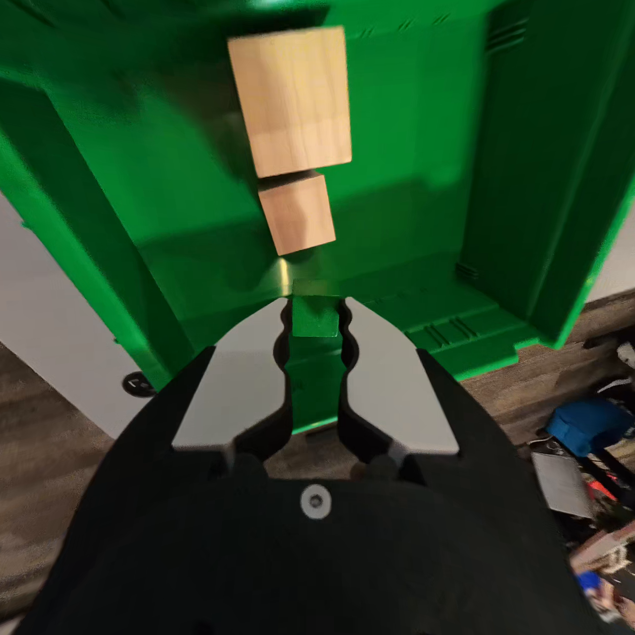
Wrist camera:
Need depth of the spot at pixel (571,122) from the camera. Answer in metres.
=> I'd estimate 0.147 metres.
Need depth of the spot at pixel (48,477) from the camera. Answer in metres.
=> I'd estimate 1.256 metres.
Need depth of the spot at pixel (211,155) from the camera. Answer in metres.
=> I'd estimate 0.168 metres.
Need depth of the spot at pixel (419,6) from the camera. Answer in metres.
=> I'd estimate 0.135 metres.
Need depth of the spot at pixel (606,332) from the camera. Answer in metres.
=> I'd estimate 1.682 metres.
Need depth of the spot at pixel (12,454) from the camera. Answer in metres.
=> I'd estimate 1.142 metres.
